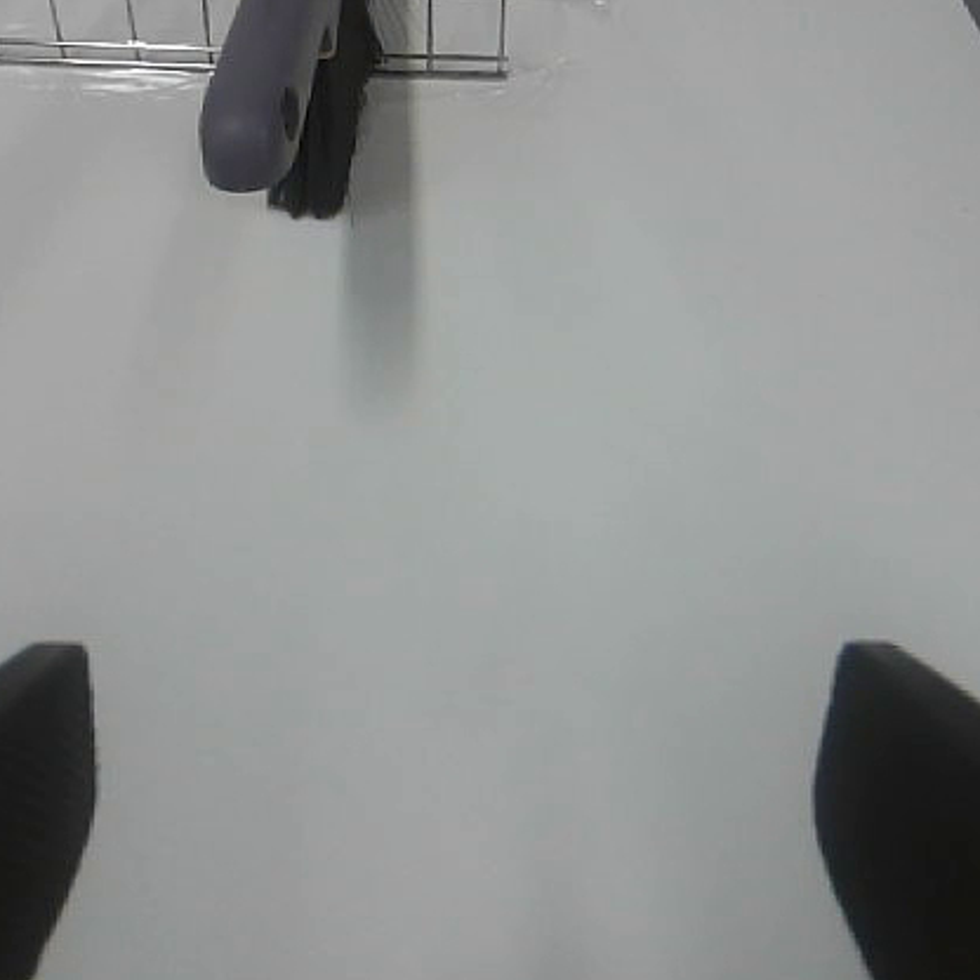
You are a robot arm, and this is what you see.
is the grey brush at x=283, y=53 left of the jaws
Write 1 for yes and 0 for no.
1

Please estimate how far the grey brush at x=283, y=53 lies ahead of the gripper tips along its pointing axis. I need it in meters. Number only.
0.290

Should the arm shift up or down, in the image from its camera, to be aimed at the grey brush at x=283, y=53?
up

